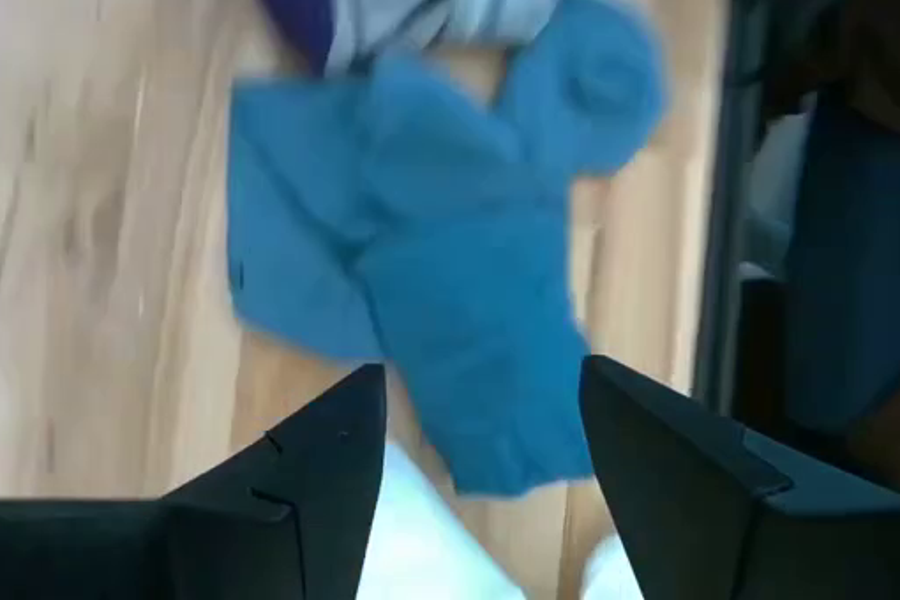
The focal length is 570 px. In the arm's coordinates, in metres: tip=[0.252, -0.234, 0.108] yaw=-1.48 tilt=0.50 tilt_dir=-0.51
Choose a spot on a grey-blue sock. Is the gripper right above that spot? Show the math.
Grey-blue sock: at (457, 320)
Going straight down, the gripper lands at: (379, 358)
Offset right in the picture: about 0.022 m
Offset up in the picture: about 0.013 m
Picture right, in the arm's axes = (cos(yaw), sin(yaw)) = (cos(-1.48), sin(-1.48)) = (0.091, -0.996)
Picture up, in the arm's axes = (-sin(yaw), cos(yaw)) = (0.996, 0.091)
Move = offset right * picture right + offset up * picture up = 0.022 * (0.091, -0.996) + 0.013 * (0.996, 0.091) = (0.015, -0.021) m
Target = tip + move = (0.252, -0.234) + (0.015, -0.021) = (0.267, -0.255) m
Distance to move = sqrt(0.015^2 + (-0.021)^2) = 0.026 m
Lined up (within 0.02 m)? 0.026 >= 0.02, so no
